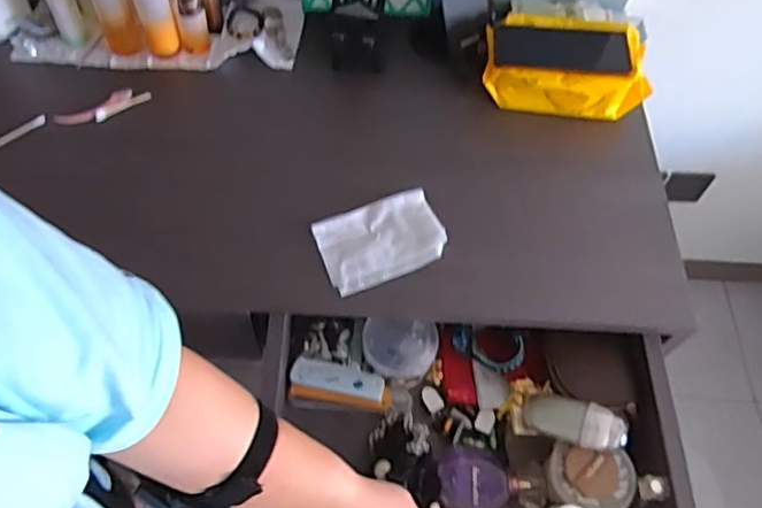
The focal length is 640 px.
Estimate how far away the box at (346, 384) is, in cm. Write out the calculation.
Endpoints: (289, 376), (390, 393)
Real size ≈ 11.6 cm
Size in pixels = √((390 − 289)² + (393 − 376)²) = 102 px
Depth = focal length × real size ÷ size in pixels = 640 × 11.6 ÷ 102 = 72.8 cm
